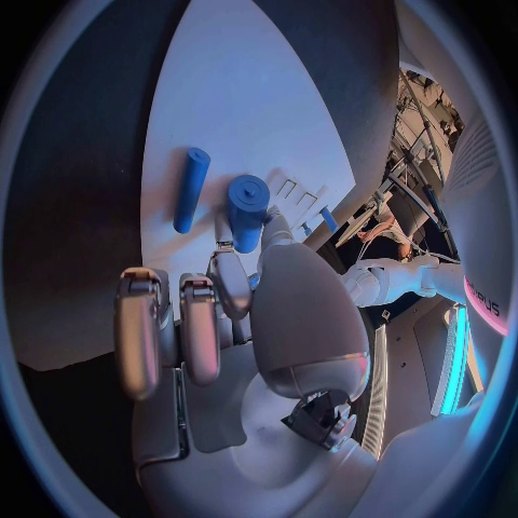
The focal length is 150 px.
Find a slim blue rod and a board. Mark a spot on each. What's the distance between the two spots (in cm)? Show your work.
Slim blue rod: at (190, 191), depth ≈ 8.0 cm
Board: at (237, 96), depth ≈ 6.4 cm
Offset across the image ≈ 5.2 cm
Depth offset = 8.0 − 6.4 = 1.6 cm
Straight-line distance = √(offset across the image² + depth offset²) = √(5.2² + 1.6²) = 5.4 cm
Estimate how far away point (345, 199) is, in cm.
33.9
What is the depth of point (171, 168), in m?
0.075
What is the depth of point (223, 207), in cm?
12.8
